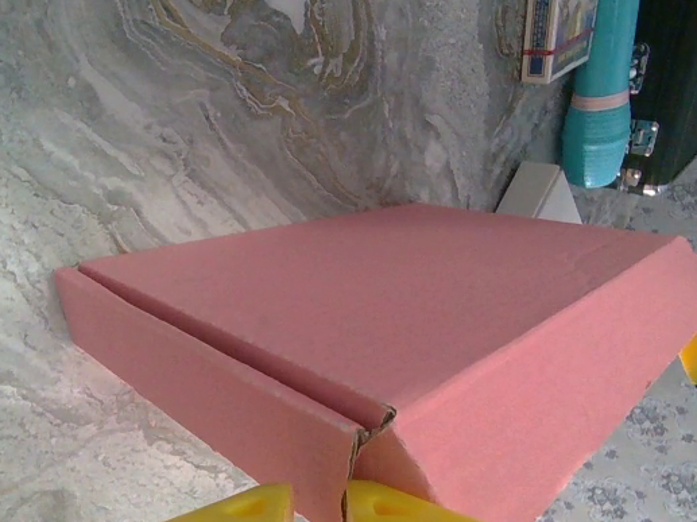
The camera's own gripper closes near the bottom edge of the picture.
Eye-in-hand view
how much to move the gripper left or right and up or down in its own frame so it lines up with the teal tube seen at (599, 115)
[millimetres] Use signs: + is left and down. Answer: (-201, -37)
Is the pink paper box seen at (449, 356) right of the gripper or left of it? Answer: right
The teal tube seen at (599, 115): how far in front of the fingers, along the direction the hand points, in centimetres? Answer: 32.7
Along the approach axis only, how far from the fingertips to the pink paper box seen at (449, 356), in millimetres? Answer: 26
